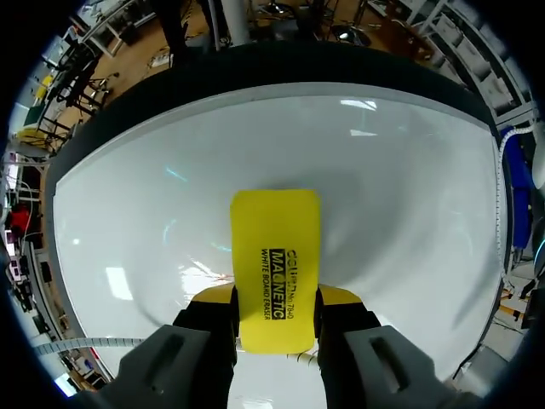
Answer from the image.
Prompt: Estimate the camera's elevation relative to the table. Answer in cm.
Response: 12.2 cm

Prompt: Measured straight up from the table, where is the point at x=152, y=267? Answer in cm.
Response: 0.0 cm

